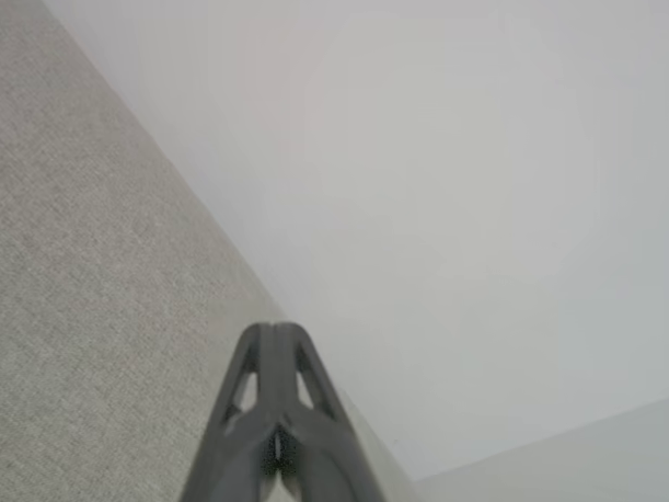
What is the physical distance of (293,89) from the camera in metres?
0.562

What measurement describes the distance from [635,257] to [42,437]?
66.7 cm

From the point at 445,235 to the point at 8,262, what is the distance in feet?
1.712

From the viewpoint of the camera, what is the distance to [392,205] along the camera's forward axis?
637 mm

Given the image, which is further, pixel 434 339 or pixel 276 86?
pixel 434 339

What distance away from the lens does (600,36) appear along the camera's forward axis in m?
0.509

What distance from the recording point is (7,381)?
0.184 metres

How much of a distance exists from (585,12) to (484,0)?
88 millimetres

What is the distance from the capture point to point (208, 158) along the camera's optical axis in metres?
0.600

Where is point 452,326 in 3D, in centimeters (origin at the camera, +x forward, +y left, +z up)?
(73.7, -15.4, -10.0)

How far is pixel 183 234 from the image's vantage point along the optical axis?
1.200 feet

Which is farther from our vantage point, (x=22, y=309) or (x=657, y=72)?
(x=657, y=72)

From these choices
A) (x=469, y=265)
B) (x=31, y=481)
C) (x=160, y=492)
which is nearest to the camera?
(x=31, y=481)

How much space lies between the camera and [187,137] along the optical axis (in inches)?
23.05

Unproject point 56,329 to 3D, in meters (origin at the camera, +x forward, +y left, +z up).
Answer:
(0.216, 0.119, -0.033)

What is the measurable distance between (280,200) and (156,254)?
12.73 inches

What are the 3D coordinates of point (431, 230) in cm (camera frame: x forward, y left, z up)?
(65.5, -11.2, 2.4)

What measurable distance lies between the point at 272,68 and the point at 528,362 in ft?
1.723

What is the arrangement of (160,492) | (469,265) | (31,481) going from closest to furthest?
(31,481) → (160,492) → (469,265)

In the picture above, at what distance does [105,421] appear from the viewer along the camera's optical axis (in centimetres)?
21.6

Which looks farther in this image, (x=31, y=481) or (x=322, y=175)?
(x=322, y=175)

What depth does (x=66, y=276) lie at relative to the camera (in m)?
0.236

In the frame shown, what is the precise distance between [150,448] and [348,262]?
0.464 metres
